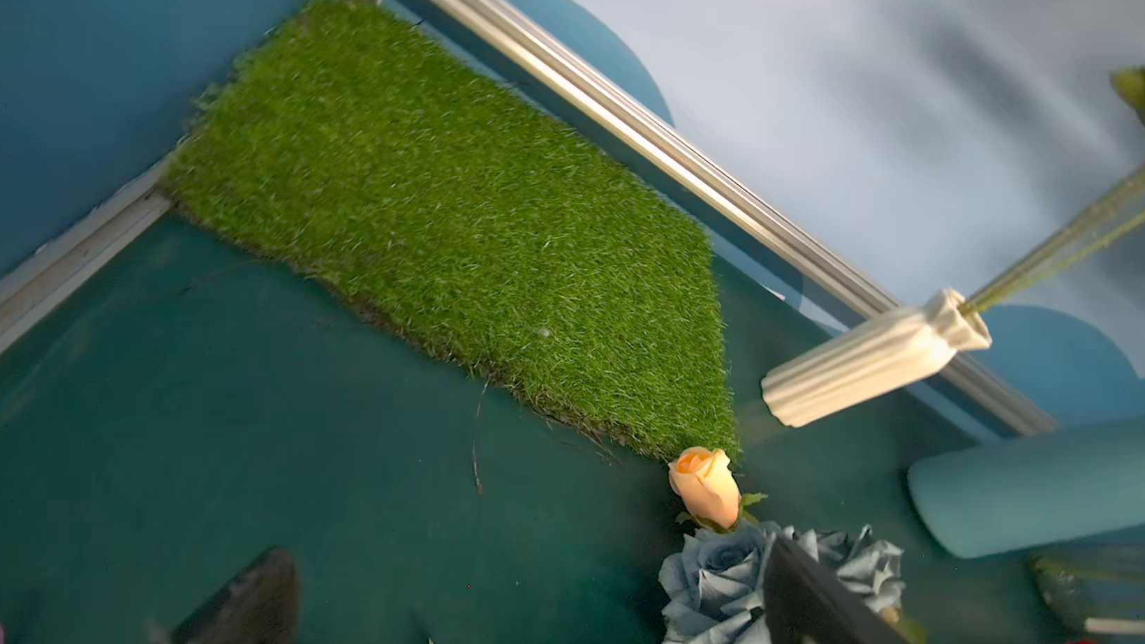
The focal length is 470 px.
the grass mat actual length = 46.9cm.
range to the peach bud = 33.2cm.
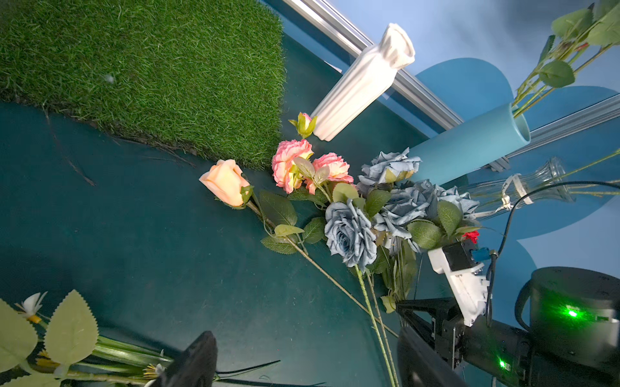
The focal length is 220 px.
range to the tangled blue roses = 28.5cm.
